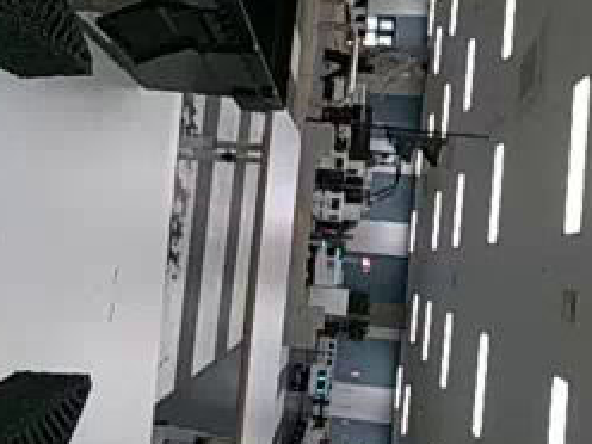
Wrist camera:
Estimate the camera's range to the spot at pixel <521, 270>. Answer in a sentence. Looking through the camera, the spot at pixel <521, 270> is about 550.5 cm away.
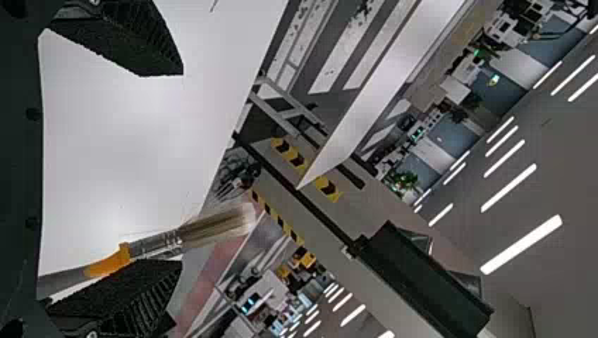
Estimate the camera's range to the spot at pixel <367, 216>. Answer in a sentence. Looking through the camera, the spot at pixel <367, 216> is about 265.8 cm away.
